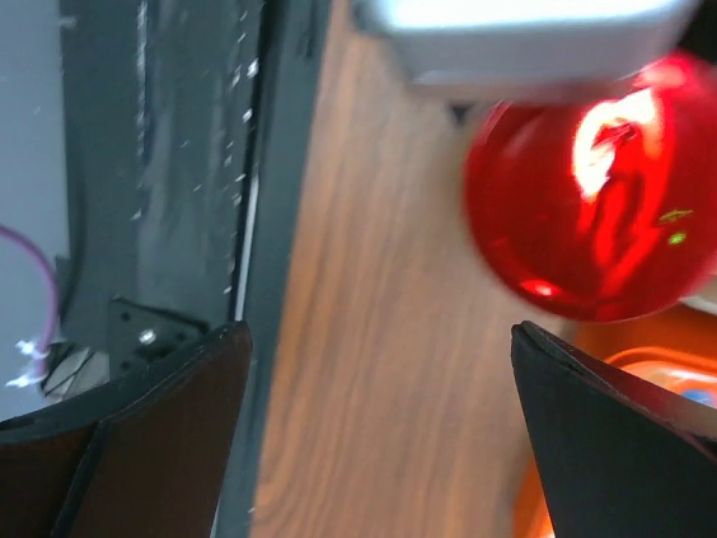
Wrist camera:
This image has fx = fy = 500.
**Question:** Estimate depth: the point at x=1, y=14. (Unit: cm) Just the number.
**Answer:** 28

**Question:** How far does the camera sit from the point at x=687, y=256? (Unit: cm) Just the number.
**Answer:** 11

**Question:** Of the point at x=14, y=255 and the point at x=673, y=104, which lies nearer to the camera?
**Answer:** point at x=673, y=104

**Question:** distance camera the point at x=476, y=209
(Unit: cm) Just the number.
**Answer:** 12

**Question:** How much distance lies between the point at x=99, y=346 and the point at x=1, y=14, point to point? (Unit: cm) Just the number.
**Answer:** 21

**Question:** What is the distance between the camera and the point at x=99, y=346? (Unit: cm) Just the number.
**Answer:** 36

**Question:** How far is the point at x=476, y=209 away from the point at x=14, y=255? (Unit: cm) Just the number.
**Answer:** 35

